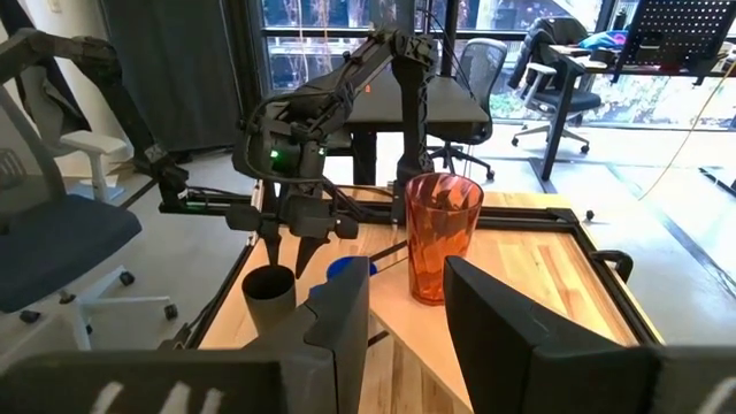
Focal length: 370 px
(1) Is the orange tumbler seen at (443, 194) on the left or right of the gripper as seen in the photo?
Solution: right
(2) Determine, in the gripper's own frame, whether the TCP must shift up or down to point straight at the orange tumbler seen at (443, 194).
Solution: down
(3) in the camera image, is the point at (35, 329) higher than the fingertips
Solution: no
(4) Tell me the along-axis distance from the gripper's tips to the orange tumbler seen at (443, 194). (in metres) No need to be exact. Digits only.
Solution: 0.35
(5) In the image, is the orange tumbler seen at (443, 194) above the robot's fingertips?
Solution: yes
